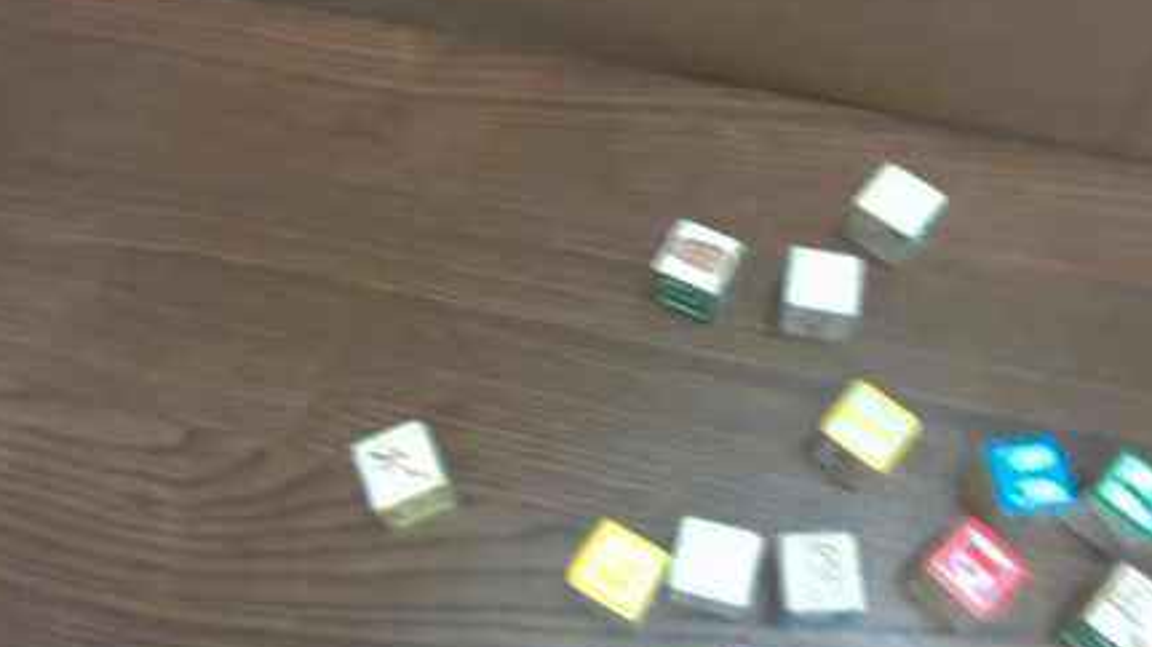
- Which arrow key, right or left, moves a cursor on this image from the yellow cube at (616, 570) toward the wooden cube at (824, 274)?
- Right.
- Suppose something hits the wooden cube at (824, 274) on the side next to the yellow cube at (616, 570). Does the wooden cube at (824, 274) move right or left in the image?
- Right.
